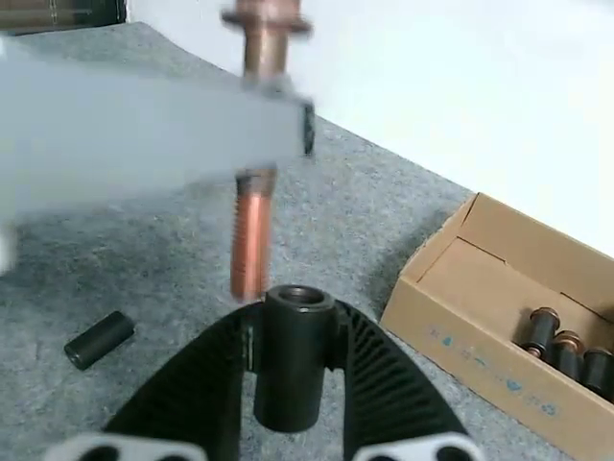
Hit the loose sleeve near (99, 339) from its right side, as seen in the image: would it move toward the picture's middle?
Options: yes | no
no

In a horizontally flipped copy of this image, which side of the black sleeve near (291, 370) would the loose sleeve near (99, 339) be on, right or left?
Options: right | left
right

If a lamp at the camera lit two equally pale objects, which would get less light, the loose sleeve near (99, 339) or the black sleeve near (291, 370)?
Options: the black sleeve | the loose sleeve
the loose sleeve

